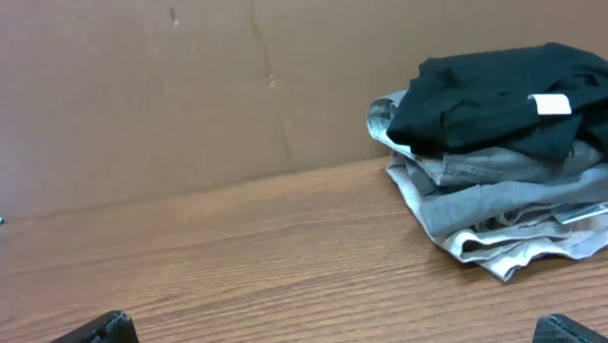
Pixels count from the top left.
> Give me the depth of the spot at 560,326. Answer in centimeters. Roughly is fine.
8
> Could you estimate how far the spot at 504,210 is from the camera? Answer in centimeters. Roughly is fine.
34
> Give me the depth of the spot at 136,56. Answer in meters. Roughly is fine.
0.60
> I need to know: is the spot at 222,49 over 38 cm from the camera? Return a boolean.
true
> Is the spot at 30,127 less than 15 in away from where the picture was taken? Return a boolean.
false
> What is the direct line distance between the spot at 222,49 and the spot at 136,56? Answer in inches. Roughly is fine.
5
